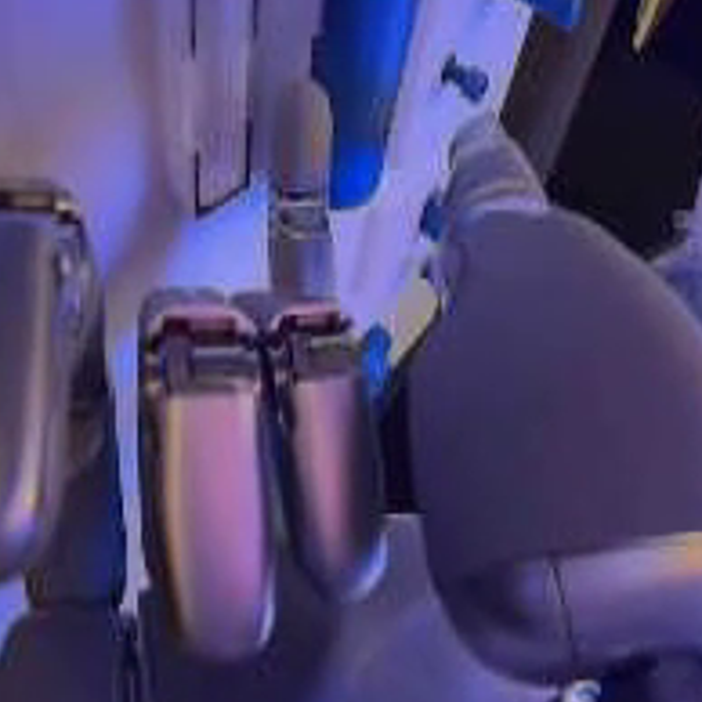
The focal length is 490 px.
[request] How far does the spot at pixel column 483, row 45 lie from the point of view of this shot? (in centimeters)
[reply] 22.6
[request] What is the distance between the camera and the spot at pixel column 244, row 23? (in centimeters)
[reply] 9.8
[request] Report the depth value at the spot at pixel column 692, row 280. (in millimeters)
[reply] 292
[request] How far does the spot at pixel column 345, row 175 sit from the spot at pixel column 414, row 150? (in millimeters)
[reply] 100
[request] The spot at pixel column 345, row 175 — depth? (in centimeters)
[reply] 13.7
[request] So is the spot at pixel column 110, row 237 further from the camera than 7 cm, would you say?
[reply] yes
